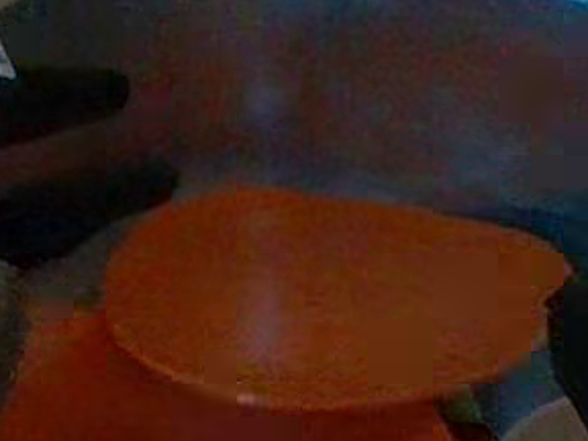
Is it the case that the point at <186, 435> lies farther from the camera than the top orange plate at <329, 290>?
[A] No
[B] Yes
[A] No
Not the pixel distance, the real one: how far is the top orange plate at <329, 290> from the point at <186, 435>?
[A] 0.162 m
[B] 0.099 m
[B] 0.099 m
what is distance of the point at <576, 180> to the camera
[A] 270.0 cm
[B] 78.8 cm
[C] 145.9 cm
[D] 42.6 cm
[D] 42.6 cm
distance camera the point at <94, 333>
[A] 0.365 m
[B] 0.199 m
[A] 0.365 m
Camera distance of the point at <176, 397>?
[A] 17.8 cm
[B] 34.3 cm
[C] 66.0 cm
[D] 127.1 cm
[B] 34.3 cm
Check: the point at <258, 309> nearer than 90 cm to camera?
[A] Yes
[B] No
[A] Yes
